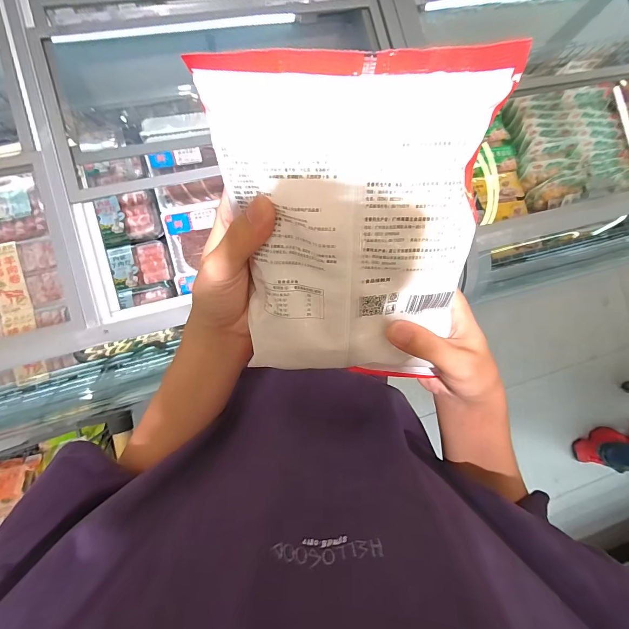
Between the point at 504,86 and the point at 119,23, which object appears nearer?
the point at 504,86

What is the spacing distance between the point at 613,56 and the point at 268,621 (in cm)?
175.0

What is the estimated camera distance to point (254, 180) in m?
0.186

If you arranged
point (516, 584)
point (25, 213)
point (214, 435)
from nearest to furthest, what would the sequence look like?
point (516, 584) → point (214, 435) → point (25, 213)

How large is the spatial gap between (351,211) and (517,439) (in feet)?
6.378

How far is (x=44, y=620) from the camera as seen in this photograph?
17.2 cm

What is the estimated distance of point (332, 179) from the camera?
0.571 ft

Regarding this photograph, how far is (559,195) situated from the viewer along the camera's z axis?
1.081 metres

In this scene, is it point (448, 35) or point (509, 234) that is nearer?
point (509, 234)

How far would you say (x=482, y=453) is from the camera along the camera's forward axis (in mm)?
307

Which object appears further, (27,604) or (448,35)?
(448,35)

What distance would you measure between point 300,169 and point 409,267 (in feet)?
0.285

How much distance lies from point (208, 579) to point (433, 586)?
0.128 m

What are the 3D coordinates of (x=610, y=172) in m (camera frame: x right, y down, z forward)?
(1.068, -0.513, 1.143)

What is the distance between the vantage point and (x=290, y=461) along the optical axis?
10.06 inches

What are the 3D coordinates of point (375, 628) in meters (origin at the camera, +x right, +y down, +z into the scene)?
(0.030, 0.157, 0.159)

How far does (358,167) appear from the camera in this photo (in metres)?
0.170

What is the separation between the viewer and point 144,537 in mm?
215

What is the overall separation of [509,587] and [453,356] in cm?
14.0

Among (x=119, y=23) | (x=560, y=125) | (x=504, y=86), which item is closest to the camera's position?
(x=504, y=86)

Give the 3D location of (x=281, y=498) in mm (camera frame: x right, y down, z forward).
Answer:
(-23, 130, 223)

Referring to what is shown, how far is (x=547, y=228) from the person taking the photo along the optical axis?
0.686 metres

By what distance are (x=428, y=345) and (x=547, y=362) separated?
1.790m
